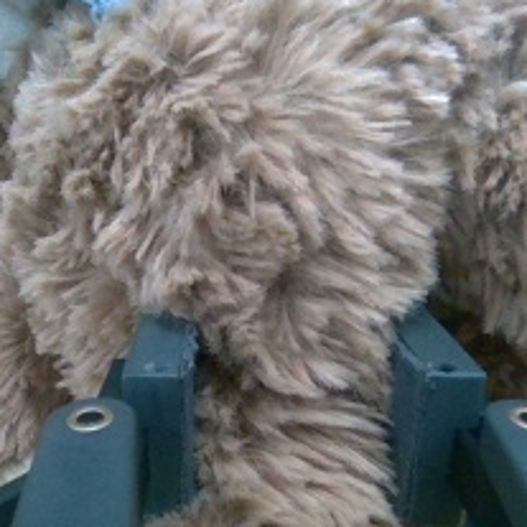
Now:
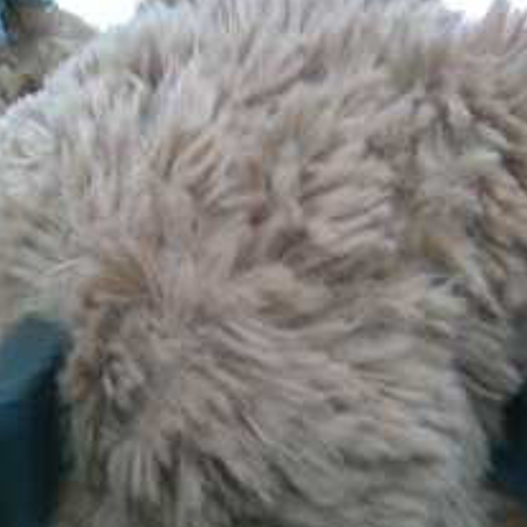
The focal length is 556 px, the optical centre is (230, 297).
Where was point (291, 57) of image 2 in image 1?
out of view
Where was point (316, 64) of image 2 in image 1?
out of view
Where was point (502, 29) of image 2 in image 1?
out of view
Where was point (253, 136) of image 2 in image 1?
out of view
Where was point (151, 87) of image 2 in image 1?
out of view
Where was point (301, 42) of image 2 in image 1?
out of view
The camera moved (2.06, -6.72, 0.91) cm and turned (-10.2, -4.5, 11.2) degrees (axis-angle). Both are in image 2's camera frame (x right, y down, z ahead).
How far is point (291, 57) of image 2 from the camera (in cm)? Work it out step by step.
In image 1: out of view, so can't triangulate
Estimated depth ~ 8.3 cm
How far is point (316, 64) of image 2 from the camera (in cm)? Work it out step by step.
In image 1: out of view, so can't triangulate
Estimated depth ~ 8.2 cm
